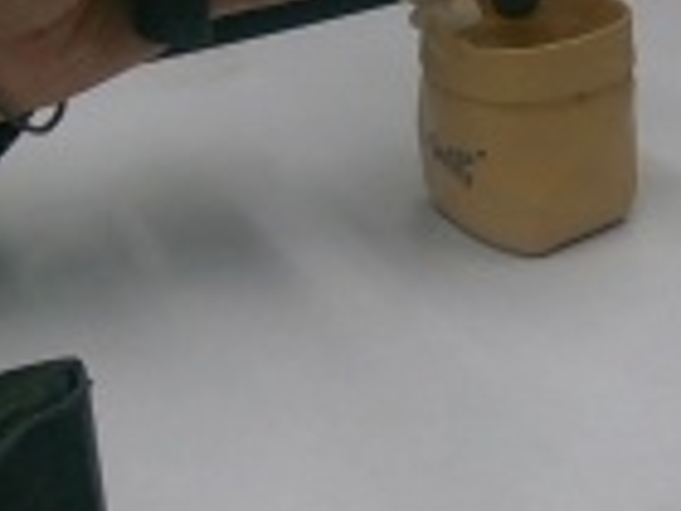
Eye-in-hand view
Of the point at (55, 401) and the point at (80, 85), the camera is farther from the point at (80, 85).
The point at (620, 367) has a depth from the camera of 30.5 centimeters.
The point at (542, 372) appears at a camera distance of 30.9 centimeters.
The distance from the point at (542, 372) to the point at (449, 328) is 3.8 centimeters.
